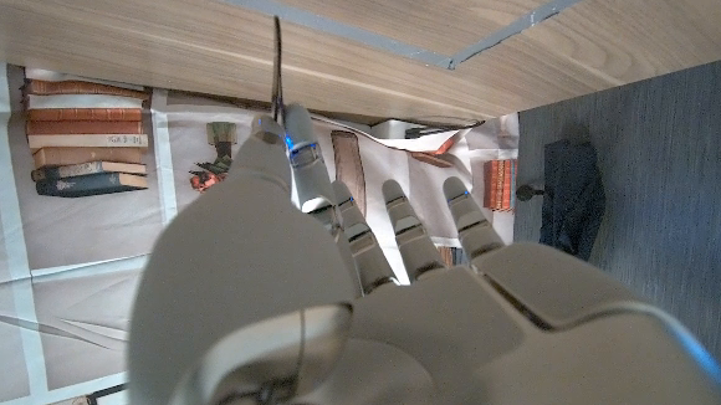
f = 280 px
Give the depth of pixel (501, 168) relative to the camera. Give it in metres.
0.610 m
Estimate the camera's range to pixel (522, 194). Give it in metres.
1.611 m
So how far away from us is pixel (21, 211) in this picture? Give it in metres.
0.327 m
